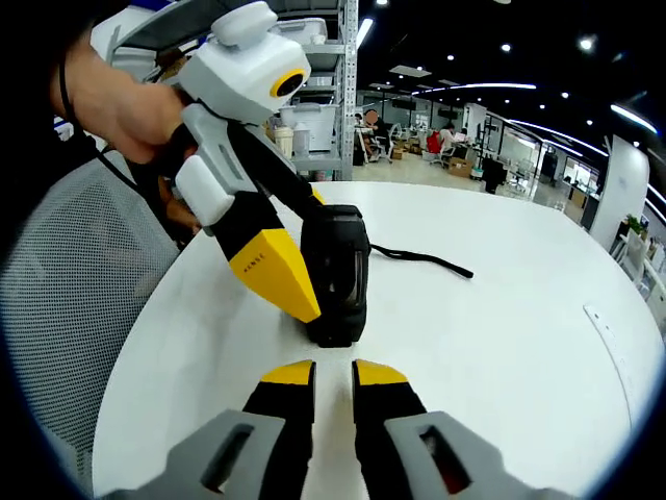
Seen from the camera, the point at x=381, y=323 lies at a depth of 6.8 inches.
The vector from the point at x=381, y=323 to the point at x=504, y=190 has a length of 194.8 inches.
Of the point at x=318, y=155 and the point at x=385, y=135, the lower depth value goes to the point at x=318, y=155.
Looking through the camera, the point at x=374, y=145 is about 148.6 inches away.
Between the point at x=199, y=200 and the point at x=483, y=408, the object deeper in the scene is the point at x=483, y=408.
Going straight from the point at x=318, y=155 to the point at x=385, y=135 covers 142.4 inches.
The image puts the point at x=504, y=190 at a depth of 135.6 inches.
